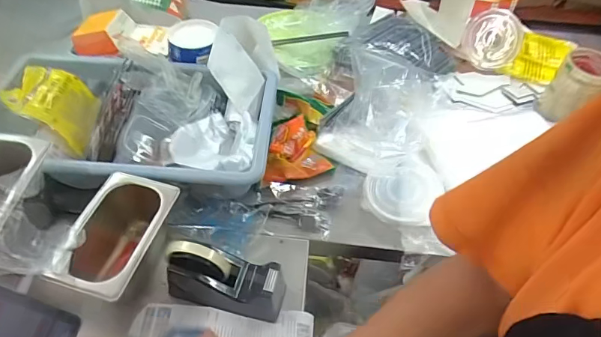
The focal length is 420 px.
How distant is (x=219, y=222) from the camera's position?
67.2cm

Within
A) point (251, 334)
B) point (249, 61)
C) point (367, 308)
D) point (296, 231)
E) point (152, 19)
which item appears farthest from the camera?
point (367, 308)

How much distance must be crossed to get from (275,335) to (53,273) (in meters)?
0.291

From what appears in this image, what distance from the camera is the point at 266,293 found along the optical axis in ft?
1.749

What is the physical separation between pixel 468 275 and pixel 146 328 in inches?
16.98

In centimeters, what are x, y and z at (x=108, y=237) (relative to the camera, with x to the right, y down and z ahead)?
(-30.8, 11.1, 66.5)

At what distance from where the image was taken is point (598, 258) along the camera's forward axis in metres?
0.223

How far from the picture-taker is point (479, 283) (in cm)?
35.6

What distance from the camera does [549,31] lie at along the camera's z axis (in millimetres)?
2229

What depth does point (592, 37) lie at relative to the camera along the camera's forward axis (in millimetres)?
2209

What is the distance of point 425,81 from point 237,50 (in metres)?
0.381

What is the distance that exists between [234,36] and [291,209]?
0.342 m

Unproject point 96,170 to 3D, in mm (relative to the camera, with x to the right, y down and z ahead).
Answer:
(-311, 3, 630)

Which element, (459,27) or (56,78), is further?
(459,27)

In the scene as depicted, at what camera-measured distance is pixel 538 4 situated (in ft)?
7.142

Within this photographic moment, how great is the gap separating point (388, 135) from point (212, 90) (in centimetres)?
33.6

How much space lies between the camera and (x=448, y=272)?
0.361 metres

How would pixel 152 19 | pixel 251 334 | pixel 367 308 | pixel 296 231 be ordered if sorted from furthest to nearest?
1. pixel 367 308
2. pixel 152 19
3. pixel 296 231
4. pixel 251 334

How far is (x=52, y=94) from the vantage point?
0.696 metres

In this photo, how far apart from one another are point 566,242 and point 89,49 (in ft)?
3.038

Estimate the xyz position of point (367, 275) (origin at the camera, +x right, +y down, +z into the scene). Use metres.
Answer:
(0.173, 0.278, 1.092)

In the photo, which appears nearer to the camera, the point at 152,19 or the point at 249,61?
the point at 249,61

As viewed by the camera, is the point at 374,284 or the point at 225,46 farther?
the point at 374,284
